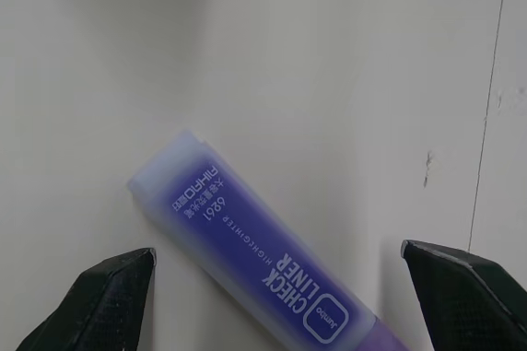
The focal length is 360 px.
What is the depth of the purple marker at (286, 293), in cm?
10.4
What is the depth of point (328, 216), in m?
0.126
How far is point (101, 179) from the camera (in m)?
0.104
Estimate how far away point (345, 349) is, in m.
0.104
